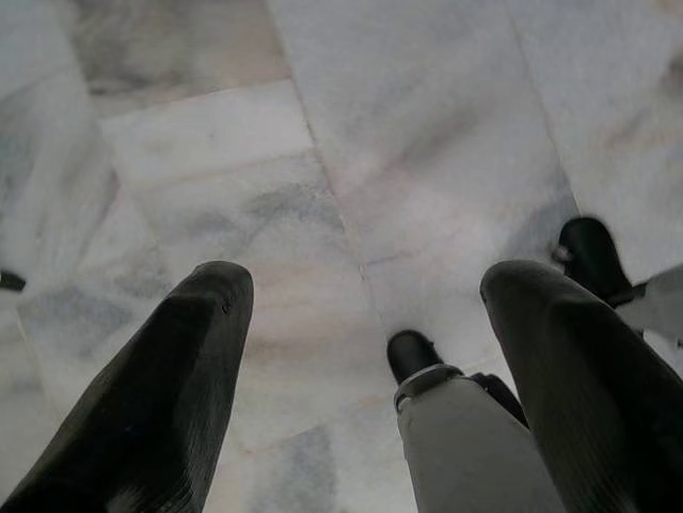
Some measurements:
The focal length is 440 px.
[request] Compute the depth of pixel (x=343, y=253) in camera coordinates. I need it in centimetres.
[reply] The depth is 64 cm.
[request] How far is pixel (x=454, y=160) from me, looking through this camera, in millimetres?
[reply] 628 mm, roughly.
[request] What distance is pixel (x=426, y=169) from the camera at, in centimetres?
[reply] Close to 63 cm.
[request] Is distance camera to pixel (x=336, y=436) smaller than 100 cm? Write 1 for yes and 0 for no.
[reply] 1
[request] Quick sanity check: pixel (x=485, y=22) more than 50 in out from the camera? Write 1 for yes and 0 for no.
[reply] 0
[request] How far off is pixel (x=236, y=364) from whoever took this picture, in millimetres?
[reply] The camera is 92 mm from pixel (x=236, y=364).
